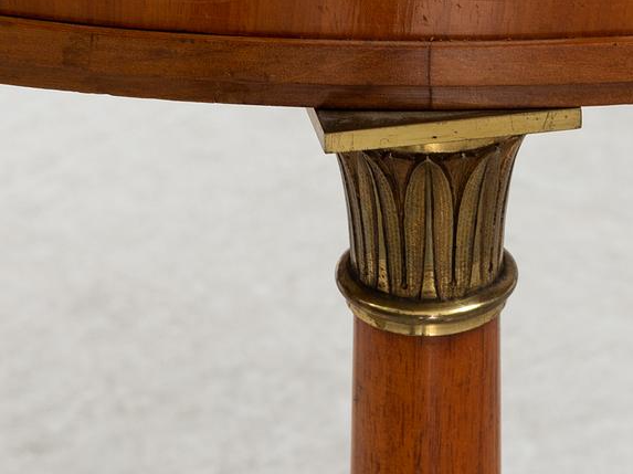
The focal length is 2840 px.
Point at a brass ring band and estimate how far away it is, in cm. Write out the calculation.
Position in the image: (426, 311)
Edges: (349, 304), (506, 299)
Span in the image = sqrt((506 - 349)^2 + (304 - 299)^2) = 157 px
True span ≈ 4.4 cm
Distance = focal length * true span / span in the image = 2840 * 4.4 / 157 = 79.6 cm
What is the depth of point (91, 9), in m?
0.662
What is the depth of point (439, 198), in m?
0.769
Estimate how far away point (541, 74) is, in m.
0.659
